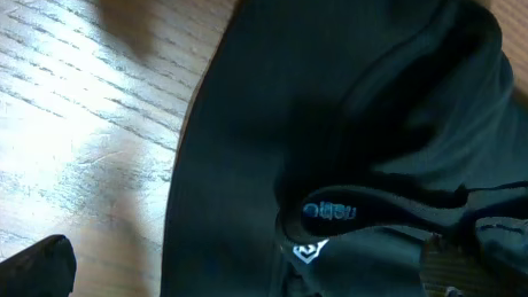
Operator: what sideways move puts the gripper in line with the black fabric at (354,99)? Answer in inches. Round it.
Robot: 2 inches to the right, roughly.
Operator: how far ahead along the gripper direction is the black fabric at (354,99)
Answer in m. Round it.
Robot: Something like 0.08 metres.
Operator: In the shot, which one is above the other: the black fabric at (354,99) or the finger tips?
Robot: The black fabric at (354,99) appears above the finger tips in the shot.
